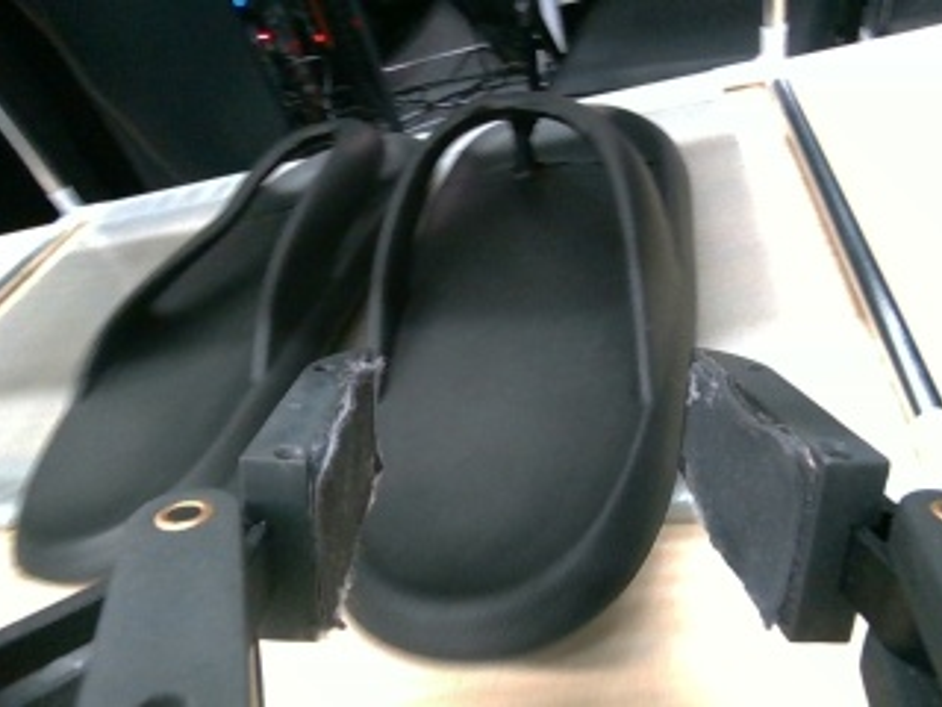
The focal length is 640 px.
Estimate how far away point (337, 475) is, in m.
0.079
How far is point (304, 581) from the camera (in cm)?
7.2
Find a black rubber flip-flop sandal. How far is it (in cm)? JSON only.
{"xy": [198, 352], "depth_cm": 23.5}
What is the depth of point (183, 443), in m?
0.198
